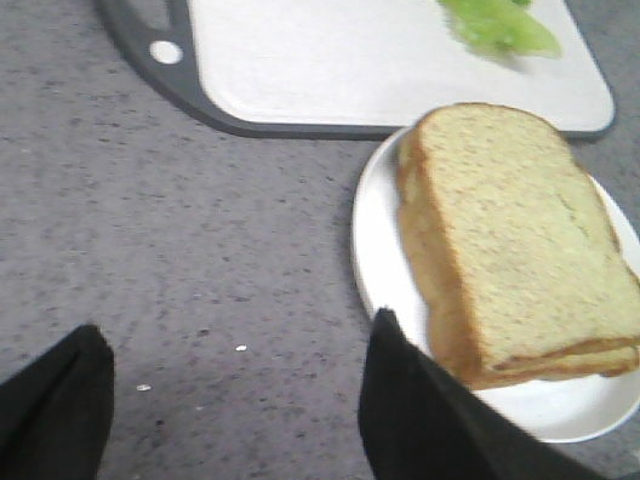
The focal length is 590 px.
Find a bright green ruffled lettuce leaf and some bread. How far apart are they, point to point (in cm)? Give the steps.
Bright green ruffled lettuce leaf: at (490, 21), depth ≈ 39.1 cm
Bread: at (527, 285), depth ≈ 28.3 cm
Difference in the image plane ≈ 16.6 cm
Depth difference = 39.1 − 28.3 = 10.8 cm
Straight-line distance = √(difference in the image plane² + depth difference²) = √(16.6² + 10.8²) = 19.8 cm
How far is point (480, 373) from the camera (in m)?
0.266
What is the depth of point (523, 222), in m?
0.298
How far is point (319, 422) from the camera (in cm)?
25.9
